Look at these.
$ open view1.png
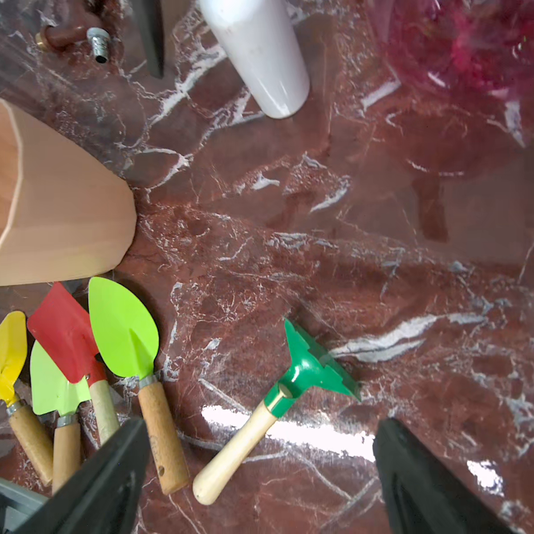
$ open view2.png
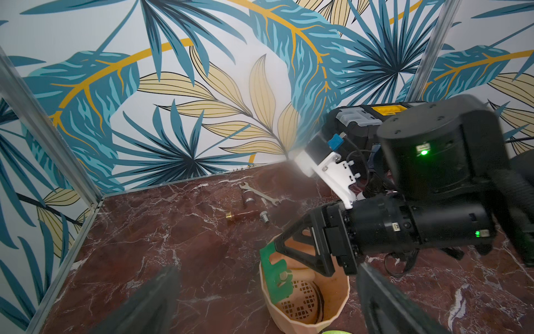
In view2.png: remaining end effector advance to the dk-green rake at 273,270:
127mm.
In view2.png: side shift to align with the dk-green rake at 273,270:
10mm to the right.
